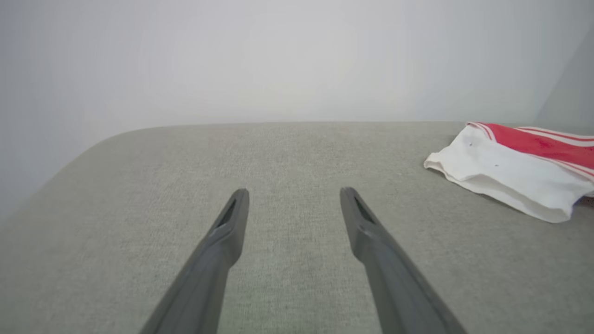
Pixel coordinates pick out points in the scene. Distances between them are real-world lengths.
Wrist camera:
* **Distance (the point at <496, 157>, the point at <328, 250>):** 228 mm
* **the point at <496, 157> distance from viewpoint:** 254 mm
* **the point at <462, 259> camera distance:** 173 mm
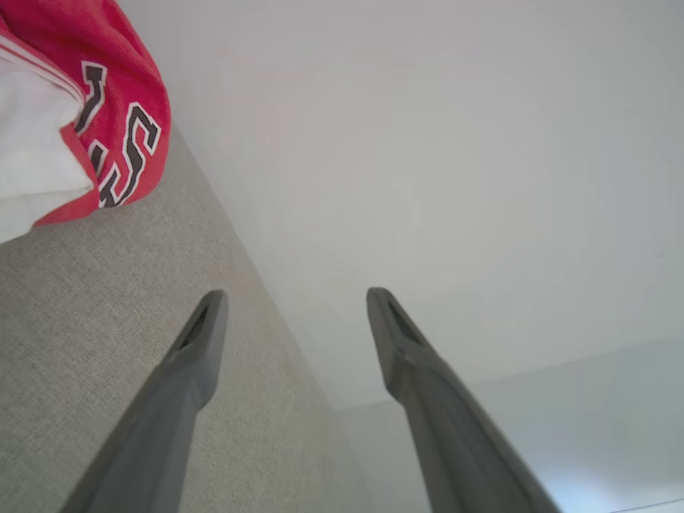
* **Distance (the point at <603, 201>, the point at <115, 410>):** 658 mm
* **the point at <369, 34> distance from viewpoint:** 425 mm
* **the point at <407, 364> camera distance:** 81 mm
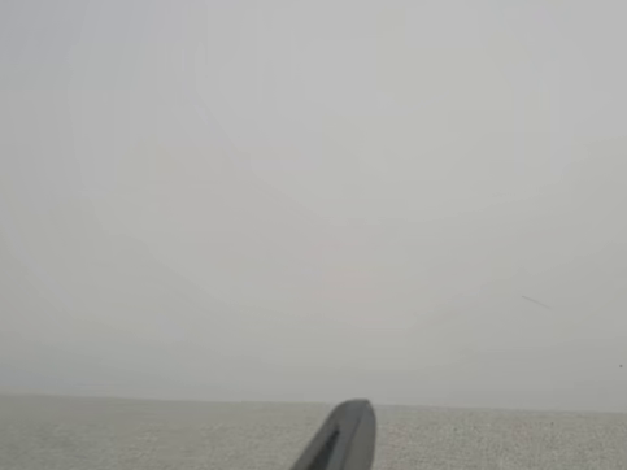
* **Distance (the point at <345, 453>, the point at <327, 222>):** 421 mm
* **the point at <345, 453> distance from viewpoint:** 95 mm
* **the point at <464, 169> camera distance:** 476 mm
